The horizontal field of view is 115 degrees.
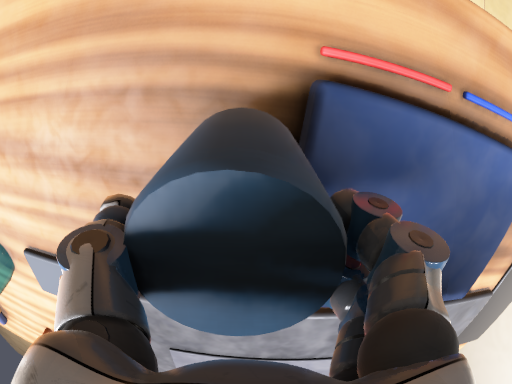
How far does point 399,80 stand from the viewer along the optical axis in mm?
177

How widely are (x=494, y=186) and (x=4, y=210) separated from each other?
2.047ft

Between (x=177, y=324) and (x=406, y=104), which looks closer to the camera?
(x=406, y=104)

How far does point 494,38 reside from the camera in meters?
0.143

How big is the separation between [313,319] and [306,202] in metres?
0.275

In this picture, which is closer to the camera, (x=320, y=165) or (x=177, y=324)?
(x=320, y=165)

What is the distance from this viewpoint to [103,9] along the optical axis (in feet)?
0.491

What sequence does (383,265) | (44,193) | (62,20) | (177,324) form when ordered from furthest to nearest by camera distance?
(177,324) > (44,193) > (62,20) > (383,265)

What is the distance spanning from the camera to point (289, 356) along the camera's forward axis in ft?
1.095

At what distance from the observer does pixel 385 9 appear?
0.150 meters

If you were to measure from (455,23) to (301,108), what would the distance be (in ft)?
0.585

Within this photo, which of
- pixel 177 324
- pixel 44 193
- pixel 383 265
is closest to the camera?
pixel 383 265

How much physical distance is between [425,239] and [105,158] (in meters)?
0.249

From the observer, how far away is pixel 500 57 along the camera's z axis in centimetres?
15.1

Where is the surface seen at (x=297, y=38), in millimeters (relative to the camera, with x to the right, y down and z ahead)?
(31, -116, 167)

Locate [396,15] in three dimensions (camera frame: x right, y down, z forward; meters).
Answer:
(0.116, -0.145, 0.152)

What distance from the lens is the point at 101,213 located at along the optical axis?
0.301 feet

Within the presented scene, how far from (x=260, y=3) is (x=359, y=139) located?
12.6 cm

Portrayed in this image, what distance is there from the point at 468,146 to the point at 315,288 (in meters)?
0.197

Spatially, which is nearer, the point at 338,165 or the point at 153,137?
the point at 338,165

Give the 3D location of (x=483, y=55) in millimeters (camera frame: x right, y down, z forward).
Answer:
(227, -136, 155)

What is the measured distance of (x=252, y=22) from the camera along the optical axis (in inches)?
6.39

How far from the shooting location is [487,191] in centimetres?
18.4
